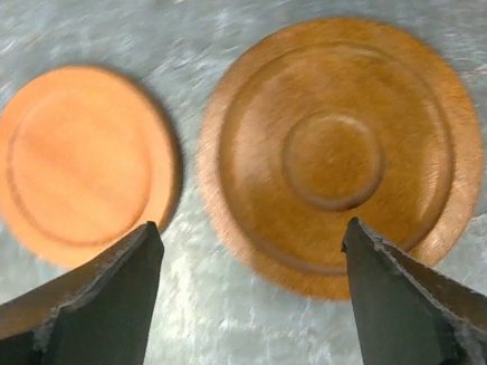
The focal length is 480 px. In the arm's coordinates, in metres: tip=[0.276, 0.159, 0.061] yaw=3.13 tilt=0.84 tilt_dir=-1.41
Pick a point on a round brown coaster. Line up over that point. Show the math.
Round brown coaster: at (341, 133)
Going straight down, the gripper lands at: (275, 213)
Error right in the image ≈ 0.026 m
Error up in the image ≈ 0.031 m
Image right, in the arm's axes = (cos(yaw), sin(yaw)) = (cos(3.13), sin(3.13)) = (-1.000, 0.012)
Image up, in the arm's axes = (-sin(yaw), cos(yaw)) = (-0.012, -1.000)
Move = error right * image right + error up * image up = 0.026 * (-1.000, 0.012) + 0.031 * (-0.012, -1.000) = (-0.026, -0.031) m
New position = tip + move = (0.276, 0.159) + (-0.026, -0.031) = (0.250, 0.128) m
Length of the move = sqrt((-0.026)^2 + (-0.031)^2) = 0.040 m
Lined up before the move (within 0.02 m)? 0.040 >= 0.02, so no
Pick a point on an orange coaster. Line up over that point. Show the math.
Orange coaster: at (84, 154)
Going straight down, the gripper lands at: (275, 213)
Error right in the image ≈ -0.085 m
Error up in the image ≈ 0.023 m
Image right, in the arm's axes = (cos(yaw), sin(yaw)) = (cos(3.13), sin(3.13)) = (-1.000, 0.012)
Image up, in the arm's axes = (-sin(yaw), cos(yaw)) = (-0.012, -1.000)
Move = error right * image right + error up * image up = -0.085 * (-1.000, 0.012) + 0.023 * (-0.012, -1.000) = (0.085, -0.024) m
New position = tip + move = (0.276, 0.159) + (0.085, -0.024) = (0.361, 0.135) m
Length of the move = sqrt(0.085^2 + (-0.024)^2) = 0.088 m
Lined up before the move (within 0.02 m)? 0.088 >= 0.02, so no
